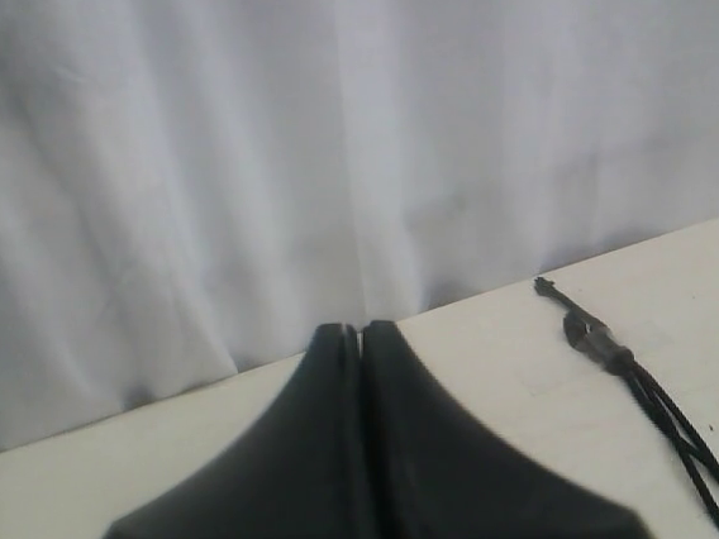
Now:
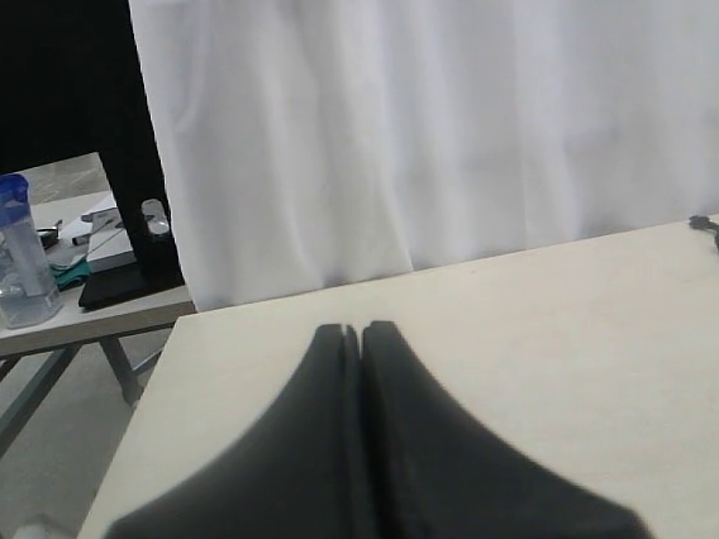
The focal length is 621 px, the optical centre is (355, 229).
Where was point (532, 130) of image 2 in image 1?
[367, 209]
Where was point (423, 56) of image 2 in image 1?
[222, 139]
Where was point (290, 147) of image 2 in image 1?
[45, 276]
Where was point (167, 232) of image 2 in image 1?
out of view
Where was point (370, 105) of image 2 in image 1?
[155, 214]
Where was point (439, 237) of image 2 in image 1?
[266, 331]
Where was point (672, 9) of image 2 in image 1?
[522, 66]
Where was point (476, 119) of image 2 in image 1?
[299, 204]
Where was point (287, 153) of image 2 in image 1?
[42, 284]
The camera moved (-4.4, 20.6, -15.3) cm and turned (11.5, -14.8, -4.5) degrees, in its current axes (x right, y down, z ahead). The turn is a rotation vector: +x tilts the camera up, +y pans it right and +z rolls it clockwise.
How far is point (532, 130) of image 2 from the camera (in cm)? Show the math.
Match in image 1: (367, 209)
Lens distortion: small
Without the rotation = (367, 209) rotated by (-11.5, 14.8, 4.5) degrees = (530, 345)
Shift in y = 345 - 130 = 215 px
Pixels from centre = 345 - 229 = 116 px
Depth = (focal length × move down - pixels from centre × move ahead) / shift = (621 × 20.6 - 116 × (-15.3)) / 215 = (12792.6 - (-1774.8)) / 215 = 14567.4 / 215 = 67.8 cm
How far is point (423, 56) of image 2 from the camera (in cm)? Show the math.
Match in image 1: (222, 139)
Lens distortion: small
Without the rotation = (222, 139) rotated by (-11.5, 14.8, 4.5) degrees = (388, 262)
Shift in y = 262 - 56 = 206 px
Pixels from centre = 262 - 229 = 33 px
Depth = (focal length × move down - pixels from centre × move ahead) / shift = (621 × 20.6 - 33 × (-15.3)) / 206 = (12792.6 - (-504.9)) / 206 = 13297.5 / 206 = 64.6 cm
